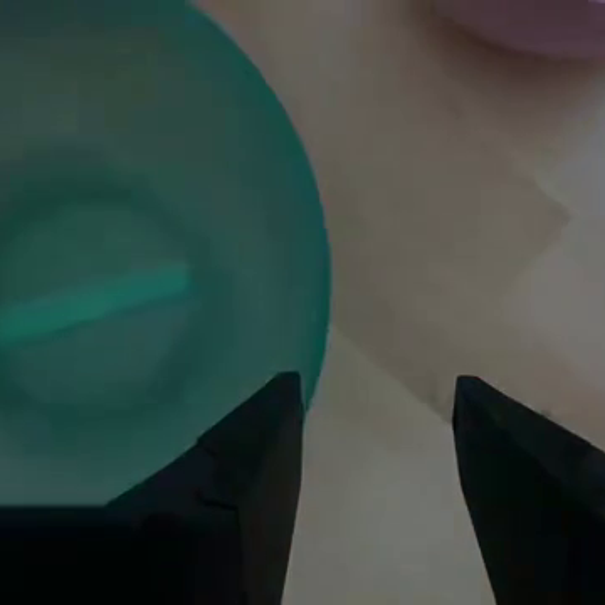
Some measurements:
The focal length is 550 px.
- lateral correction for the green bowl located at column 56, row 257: left
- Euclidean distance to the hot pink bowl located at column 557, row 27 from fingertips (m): 0.119
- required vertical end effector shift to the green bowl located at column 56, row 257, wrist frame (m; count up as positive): 0.003
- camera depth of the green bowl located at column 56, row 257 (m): 0.194
